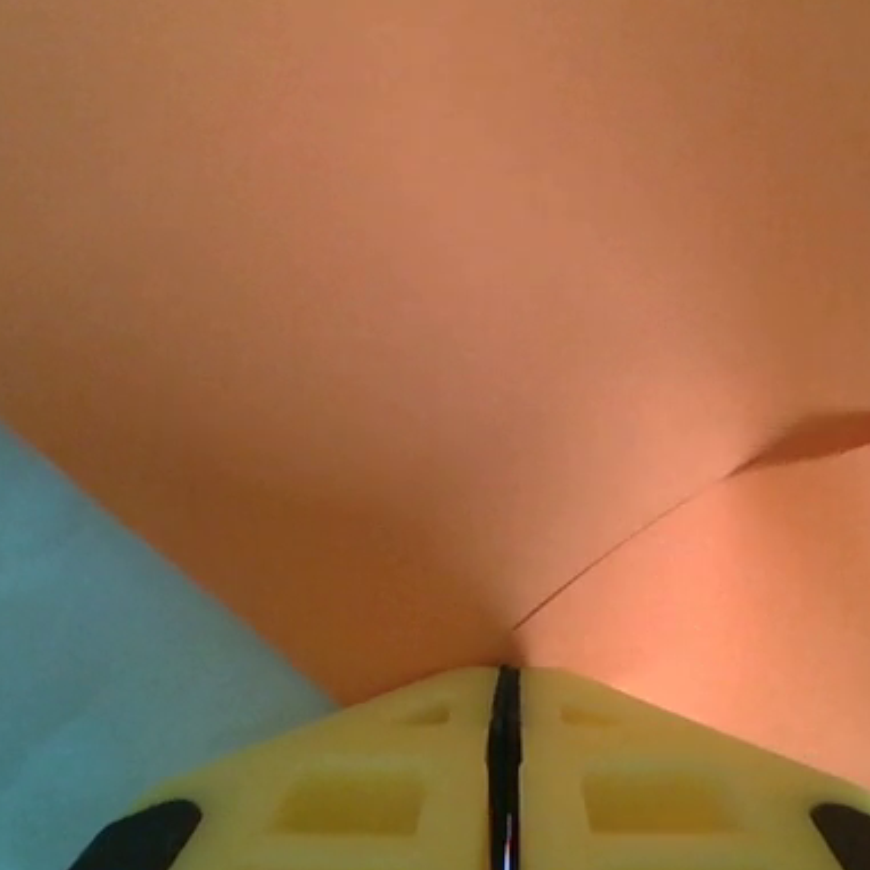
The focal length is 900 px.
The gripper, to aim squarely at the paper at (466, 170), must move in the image up.
